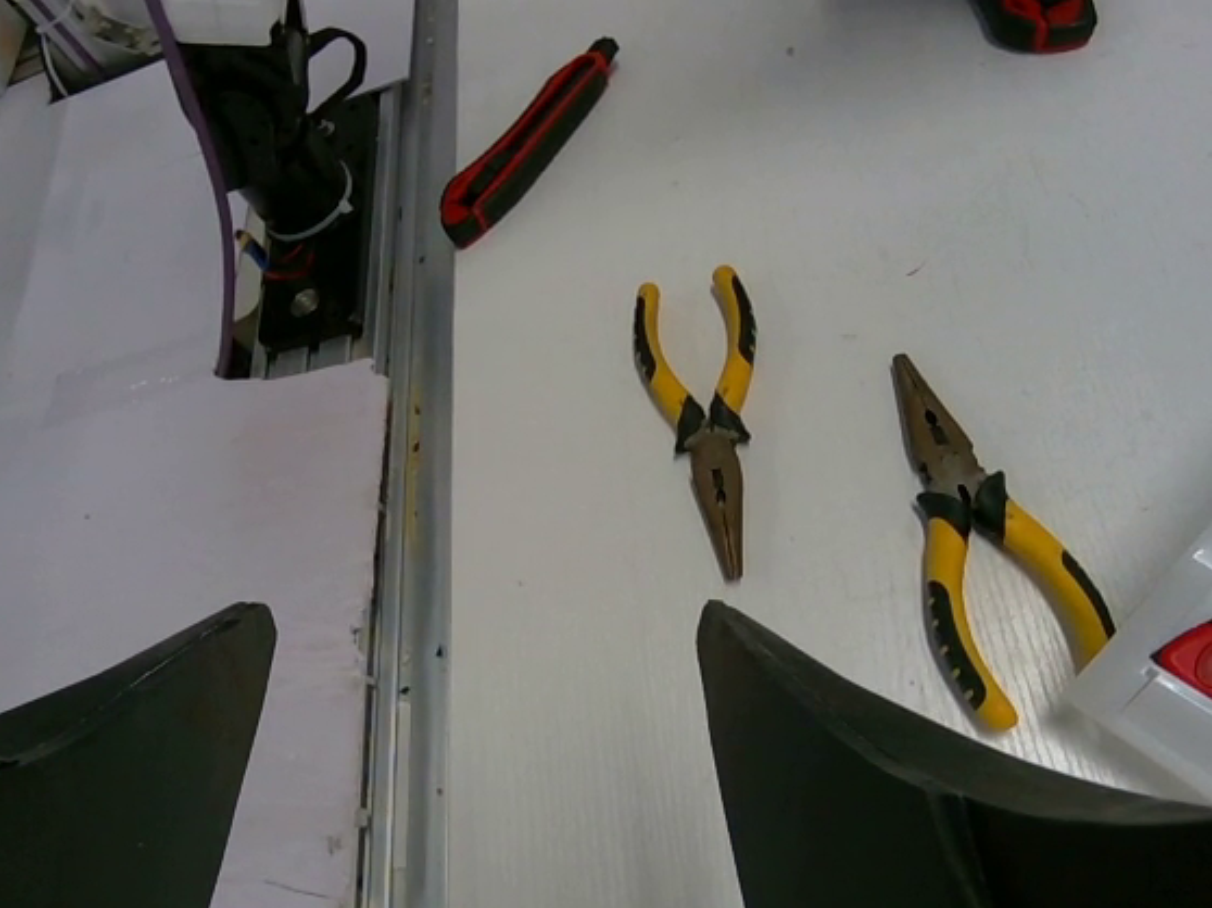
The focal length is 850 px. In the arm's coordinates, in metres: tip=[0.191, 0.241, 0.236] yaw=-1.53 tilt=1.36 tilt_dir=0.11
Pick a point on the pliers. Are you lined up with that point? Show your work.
Pliers: pixel (709, 433)
Going straight down, the gripper lands at: (684, 811)
Gap right in the picture: about 0.027 m
Gap up in the picture: about 0.163 m
Picture right, in the arm's axes = (cos(yaw), sin(yaw)) = (cos(-1.53), sin(-1.53)) = (0.041, -0.999)
Picture up, in the arm's axes = (-sin(yaw), cos(yaw)) = (0.999, 0.041)
Move = gap right * picture right + gap up * picture up = 0.027 * (0.041, -0.999) + 0.163 * (0.999, 0.041) = (0.164, -0.020) m
Goal = tip + move = (0.191, 0.241) + (0.164, -0.020) = (0.355, 0.221) m
Distance to move = sqrt(0.164^2 + (-0.020)^2) = 0.165 m
Lined up (within 0.02 m)? 0.165 >= 0.02, so no
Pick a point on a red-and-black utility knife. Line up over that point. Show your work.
Red-and-black utility knife: pixel (487, 187)
Going straight down, the gripper lands at: (684, 811)
Gap right in the picture: about -0.083 m
Gap up in the picture: about 0.350 m
Picture right, in the arm's axes = (cos(yaw), sin(yaw)) = (cos(-1.53), sin(-1.53)) = (0.041, -0.999)
Picture up, in the arm's axes = (-sin(yaw), cos(yaw)) = (0.999, 0.041)
Move = gap right * picture right + gap up * picture up = -0.083 * (0.041, -0.999) + 0.350 * (0.999, 0.041) = (0.346, 0.097) m
Goal = tip + move = (0.191, 0.241) + (0.346, 0.097) = (0.537, 0.338) m
Distance to move = sqrt(0.346^2 + 0.097^2) = 0.359 m
Lined up already (within 0.02 m)? 0.359 >= 0.02, so no
